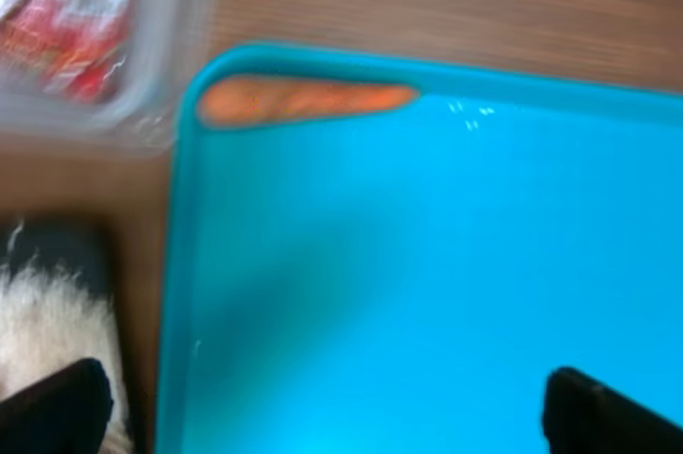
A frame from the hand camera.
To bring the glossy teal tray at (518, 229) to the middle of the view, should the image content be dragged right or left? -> left
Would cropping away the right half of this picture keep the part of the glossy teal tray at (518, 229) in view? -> no
